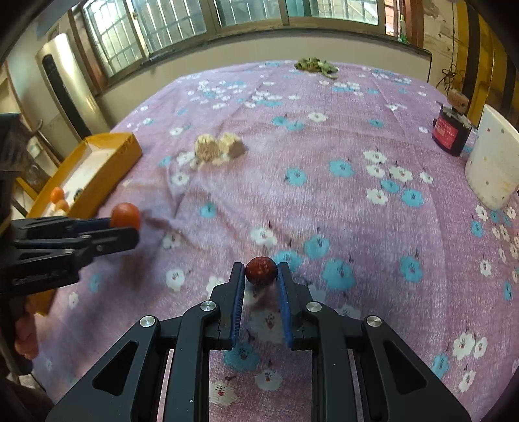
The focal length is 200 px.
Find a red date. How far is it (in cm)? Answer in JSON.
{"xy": [260, 270], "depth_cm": 12.0}
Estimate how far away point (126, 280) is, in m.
0.147
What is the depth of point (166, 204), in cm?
18.9
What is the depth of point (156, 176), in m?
0.223
